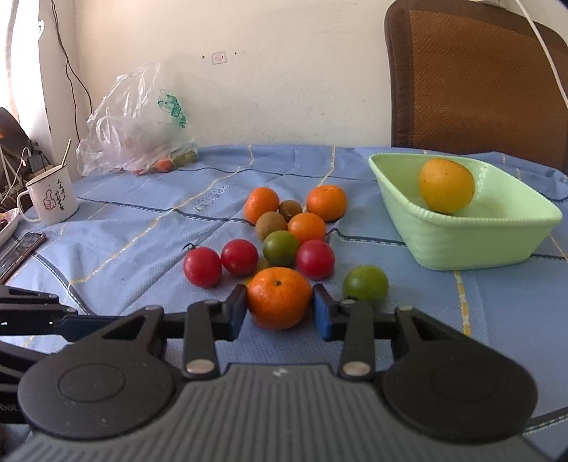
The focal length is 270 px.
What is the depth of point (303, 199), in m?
0.309
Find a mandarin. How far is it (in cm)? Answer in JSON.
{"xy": [279, 297], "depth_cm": 12.7}
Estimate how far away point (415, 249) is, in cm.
18.7
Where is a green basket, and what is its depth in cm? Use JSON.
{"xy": [462, 245], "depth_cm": 15.2}
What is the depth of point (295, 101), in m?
0.439
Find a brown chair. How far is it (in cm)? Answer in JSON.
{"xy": [476, 78], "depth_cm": 27.3}
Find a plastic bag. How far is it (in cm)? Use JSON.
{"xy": [135, 132], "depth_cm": 44.9}
